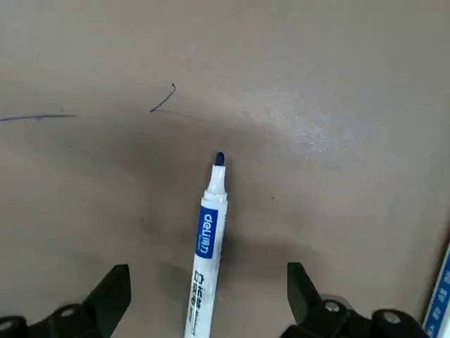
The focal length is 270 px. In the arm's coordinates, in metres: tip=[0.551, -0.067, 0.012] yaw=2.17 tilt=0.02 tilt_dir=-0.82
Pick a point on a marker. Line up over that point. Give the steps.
Marker: pixel (213, 207)
Going straight down, the gripper lands at: (210, 265)
Gap right in the picture ≈ 0.002 m
Gap up in the picture ≈ 0.035 m
Picture right, in the arm's axes = (cos(yaw), sin(yaw)) = (cos(2.17), sin(2.17)) = (-0.564, 0.826)
Picture up, in the arm's axes = (-sin(yaw), cos(yaw)) = (-0.826, -0.564)
Move = gap right × picture right + gap up × picture up = 0.002 × (-0.564, 0.826) + 0.035 × (-0.826, -0.564) = (-0.030, -0.018) m
Target = tip + move = (0.551, -0.067) + (-0.030, -0.018) = (0.521, -0.085) m
Length of the move = √((-0.030)² + (-0.018)²) = 0.035 m
Lined up already (within 0.02 m)? 0.035 ≥ 0.02, so no
